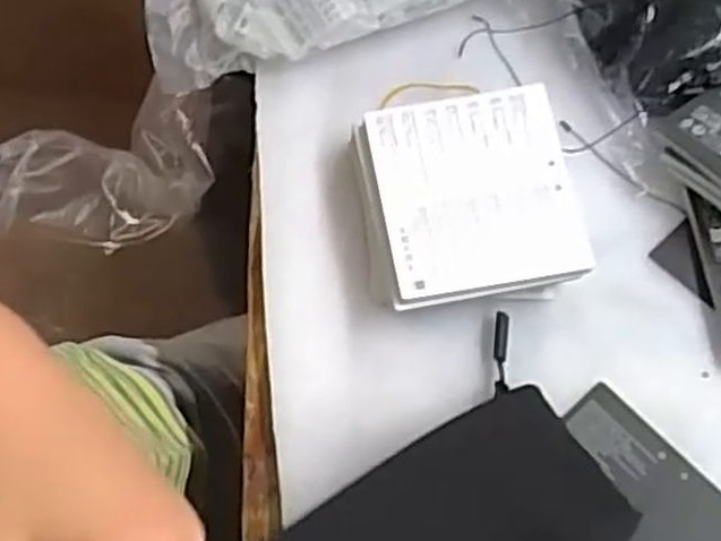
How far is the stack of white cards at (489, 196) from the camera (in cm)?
42.7
